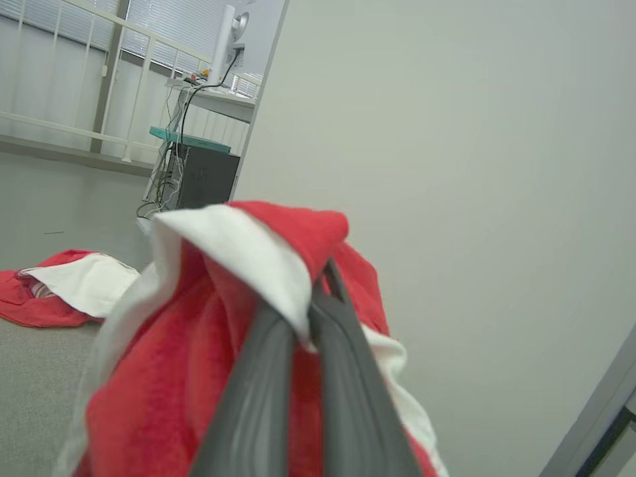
1. How far is the computer tower from where the picture was taken in centimeters? Reply in plain English.
Relative to the camera, the computer tower sits at a depth of 193.6 centimeters.
